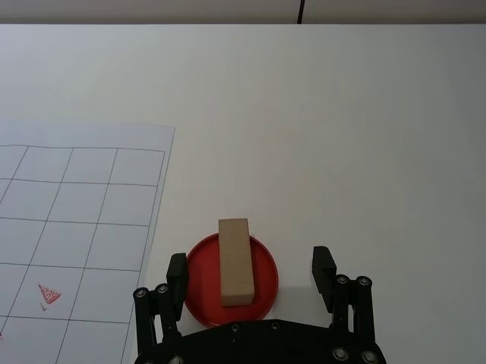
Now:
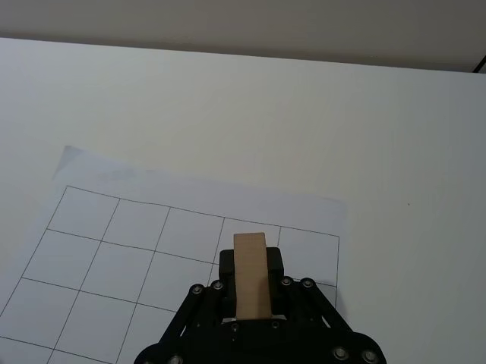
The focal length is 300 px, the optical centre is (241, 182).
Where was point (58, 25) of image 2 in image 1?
out of view
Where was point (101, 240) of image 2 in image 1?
out of view
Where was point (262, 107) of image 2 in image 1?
[117, 69]
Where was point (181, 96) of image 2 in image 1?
[49, 66]
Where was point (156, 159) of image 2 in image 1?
[25, 116]
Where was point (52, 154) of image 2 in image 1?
out of view
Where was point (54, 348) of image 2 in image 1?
out of view
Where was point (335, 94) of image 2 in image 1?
[178, 54]
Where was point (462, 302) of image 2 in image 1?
[255, 190]
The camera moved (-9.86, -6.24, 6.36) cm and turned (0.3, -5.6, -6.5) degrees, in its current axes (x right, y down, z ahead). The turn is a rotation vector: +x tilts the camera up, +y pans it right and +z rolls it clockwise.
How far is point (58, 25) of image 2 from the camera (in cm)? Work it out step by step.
Match in image 1: out of view, so can't triangulate
Depth ≈ 30.0 cm
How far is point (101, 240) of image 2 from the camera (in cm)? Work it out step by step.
Match in image 1: out of view, so can't triangulate
Depth ≈ 20.1 cm
